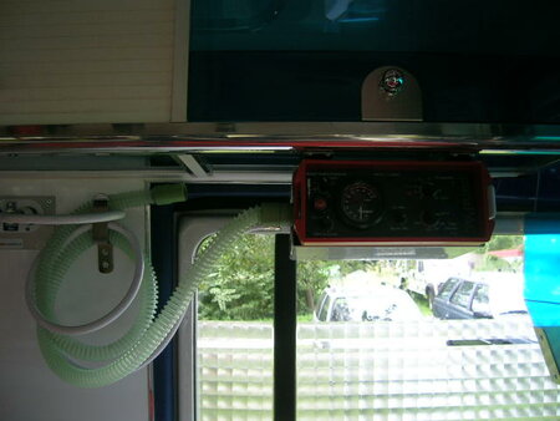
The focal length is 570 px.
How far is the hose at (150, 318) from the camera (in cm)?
77.0
